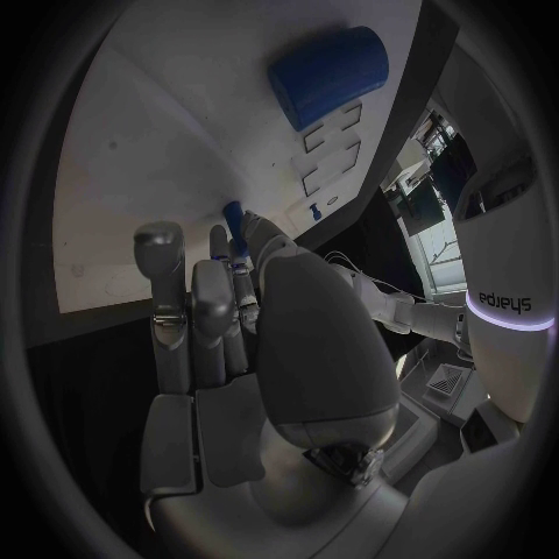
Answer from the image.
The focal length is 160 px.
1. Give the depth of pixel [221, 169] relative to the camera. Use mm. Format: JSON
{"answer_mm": 89}
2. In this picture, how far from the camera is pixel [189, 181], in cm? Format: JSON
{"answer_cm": 8.0}
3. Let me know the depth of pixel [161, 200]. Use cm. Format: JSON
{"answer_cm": 7.7}
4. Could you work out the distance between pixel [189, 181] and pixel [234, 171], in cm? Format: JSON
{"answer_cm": 3.2}
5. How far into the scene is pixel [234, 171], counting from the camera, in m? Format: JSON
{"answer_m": 0.097}
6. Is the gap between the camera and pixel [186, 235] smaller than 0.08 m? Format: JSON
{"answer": false}
